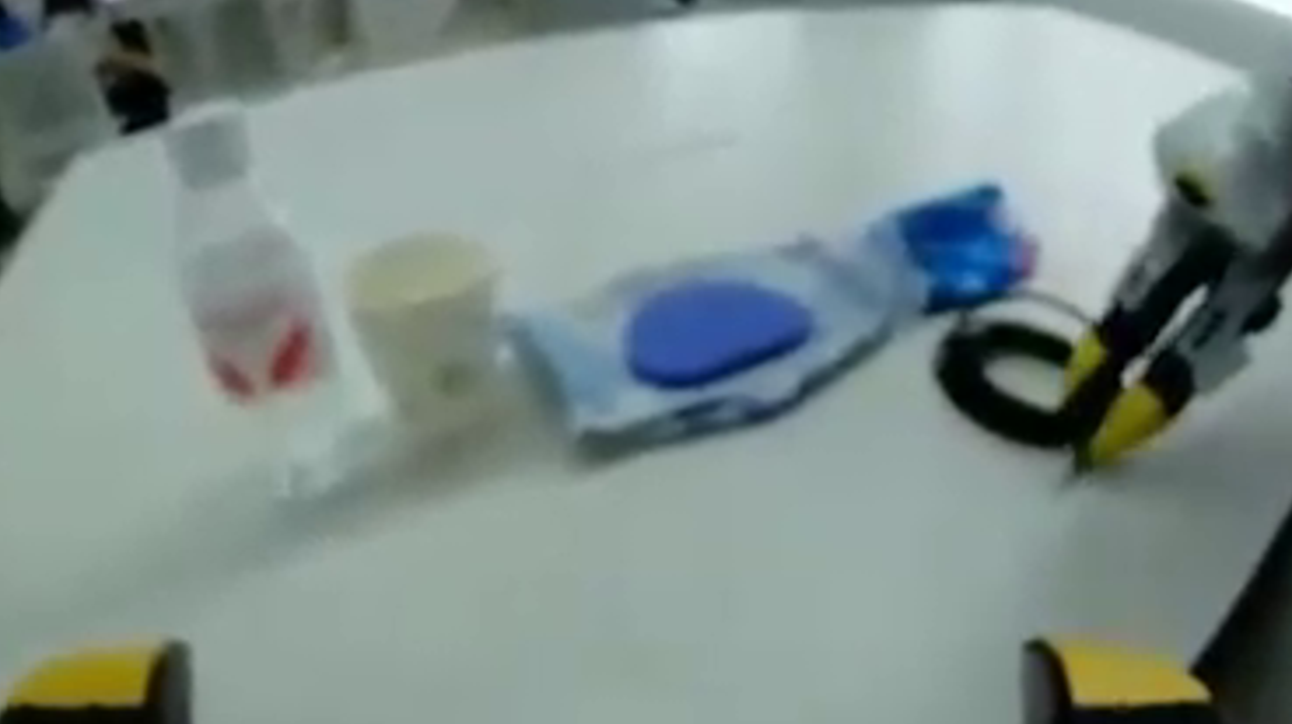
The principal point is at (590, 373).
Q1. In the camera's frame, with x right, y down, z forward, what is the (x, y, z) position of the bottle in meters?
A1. [-0.131, -0.020, 0.265]

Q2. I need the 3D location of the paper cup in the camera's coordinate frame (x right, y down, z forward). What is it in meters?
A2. [-0.074, -0.023, 0.315]

